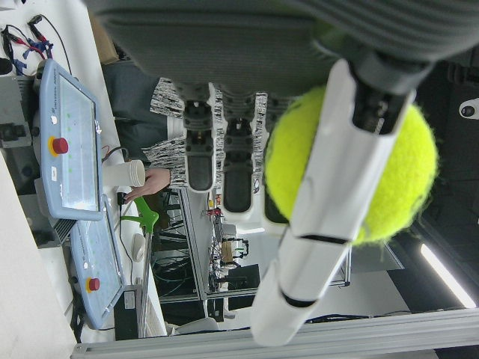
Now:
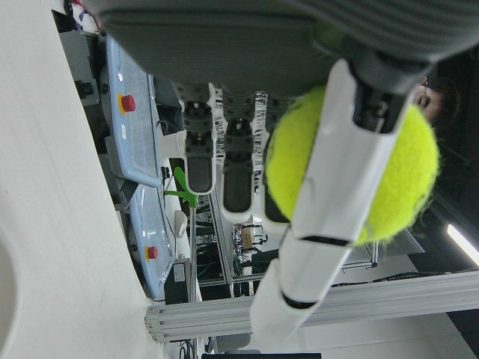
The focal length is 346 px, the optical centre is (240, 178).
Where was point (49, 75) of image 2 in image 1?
out of view
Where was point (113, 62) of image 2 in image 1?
[46, 105]
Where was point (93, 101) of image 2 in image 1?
[25, 143]
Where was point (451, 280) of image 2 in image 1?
[367, 325]
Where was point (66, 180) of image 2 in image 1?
out of view
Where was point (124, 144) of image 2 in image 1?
[54, 186]
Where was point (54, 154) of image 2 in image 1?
out of view
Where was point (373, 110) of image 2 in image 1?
on the gripper
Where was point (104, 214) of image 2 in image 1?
[23, 258]
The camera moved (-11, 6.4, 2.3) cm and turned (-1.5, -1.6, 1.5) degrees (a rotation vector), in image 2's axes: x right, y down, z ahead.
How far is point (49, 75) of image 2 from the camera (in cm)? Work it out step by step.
Match in image 1: out of view, so can't triangulate
Depth ≈ 41.4 cm
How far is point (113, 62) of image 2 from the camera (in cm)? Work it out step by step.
Match in image 1: (46, 105)
Lens distortion: small
Corrected for the turn = (46, 105) rotated by (1.5, 1.6, -1.5) degrees = (56, 102)
Shift in x = 56 - 113 = -57 px
Pixels from centre = 56 - 240 = -184 px
Depth = (focal length * move right - pixels from centre * move ahead) / shift = (346 * (-11) - (-184) * 2.3) / (-57) = (-3806 - (-423.2)) / (-57) = -3382.8 / (-57) = 59.3 cm
